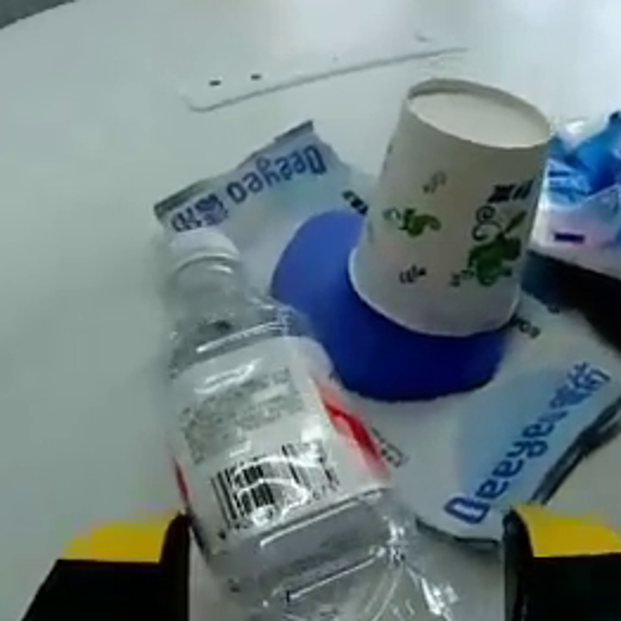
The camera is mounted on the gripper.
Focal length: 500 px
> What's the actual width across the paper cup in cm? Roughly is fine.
Something like 5 centimeters.
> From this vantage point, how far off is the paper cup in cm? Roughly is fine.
About 17 centimeters.
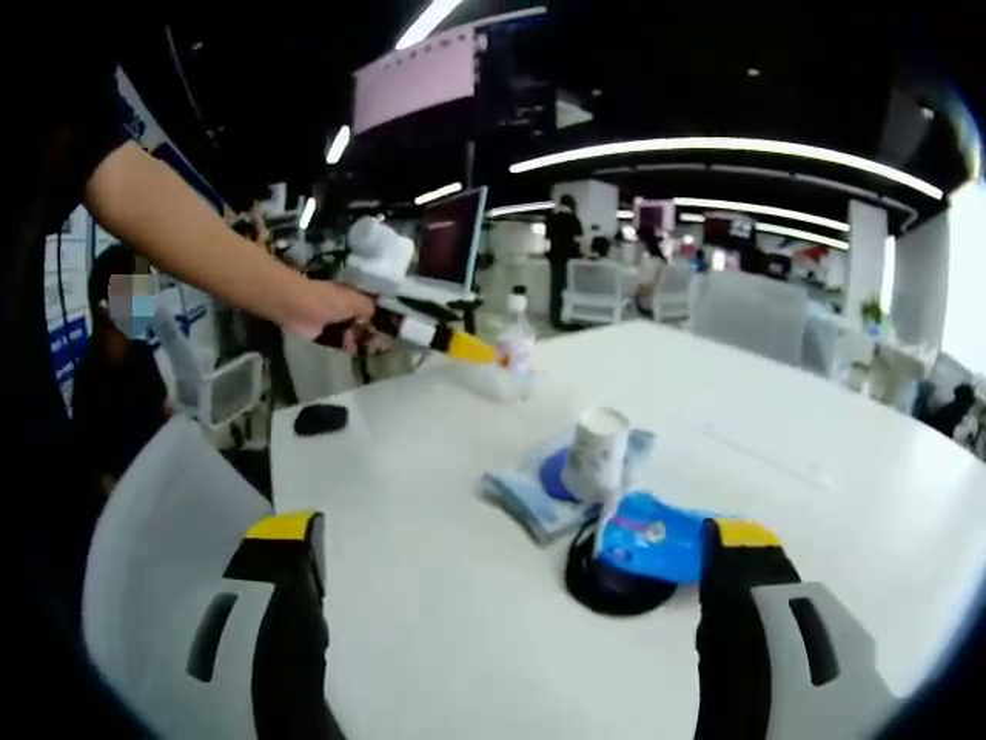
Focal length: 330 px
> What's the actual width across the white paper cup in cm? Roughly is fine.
Something like 5 centimeters.
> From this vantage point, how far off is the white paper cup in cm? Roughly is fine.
About 31 centimeters.
